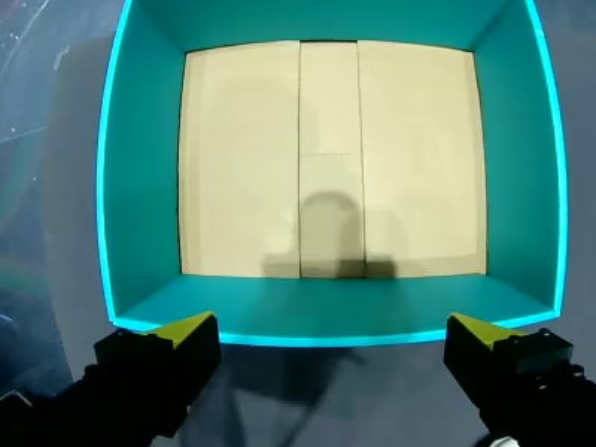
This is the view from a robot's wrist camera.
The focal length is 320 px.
- camera-to-point (483, 252) distance: 313 millimetres
- point (167, 51)–point (285, 423) distance: 477 millimetres
- point (167, 51) vs point (94, 58) farther: Point (94, 58)
- 3D dist point (483, 252) to point (192, 94): 386 millimetres
- sensor-to-point (192, 94) distance: 339 millimetres
- point (285, 423) z distance from camera: 363 millimetres
